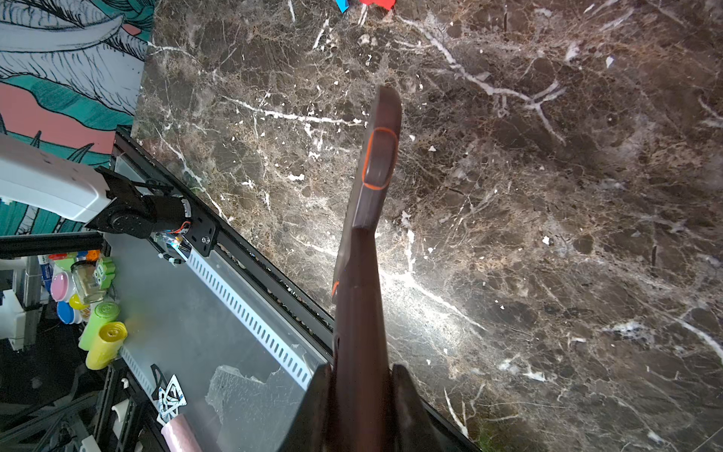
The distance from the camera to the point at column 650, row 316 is 227 millimeters.
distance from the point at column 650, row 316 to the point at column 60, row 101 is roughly 970 millimeters
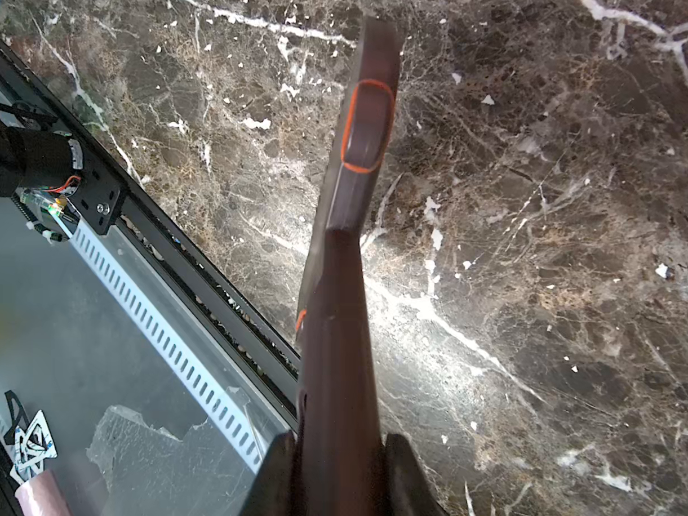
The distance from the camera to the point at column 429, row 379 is 309 millimeters.
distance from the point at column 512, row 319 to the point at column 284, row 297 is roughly 194 millimeters
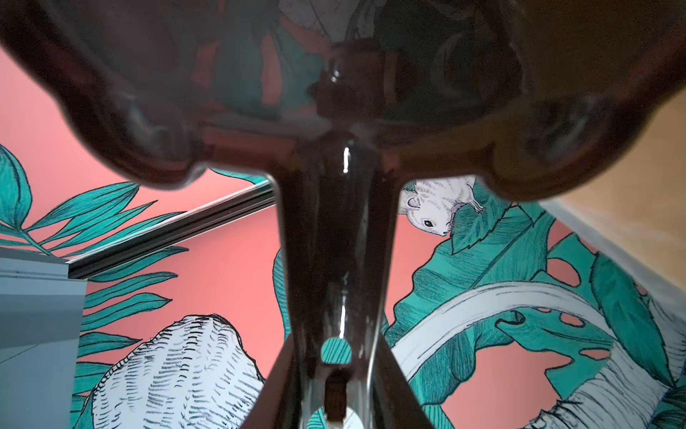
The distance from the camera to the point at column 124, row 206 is 428 millimeters.
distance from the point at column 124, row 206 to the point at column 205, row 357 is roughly 288 millimeters
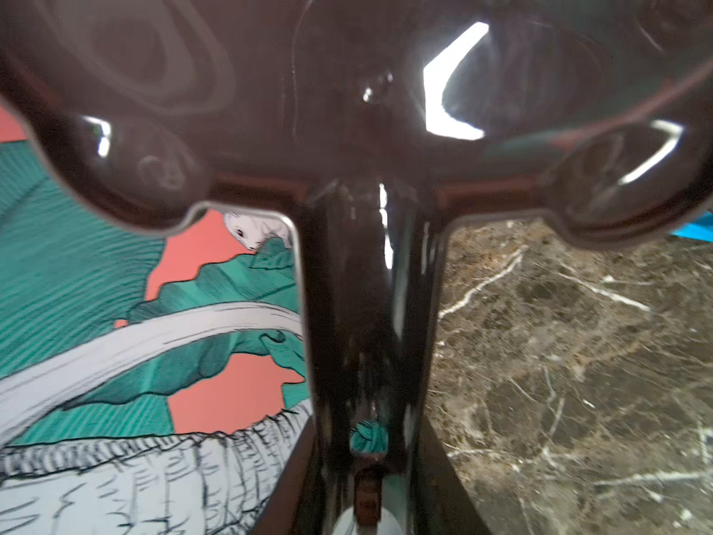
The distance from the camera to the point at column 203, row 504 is 359 millimeters.
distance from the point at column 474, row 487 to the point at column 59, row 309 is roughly 531 millimeters
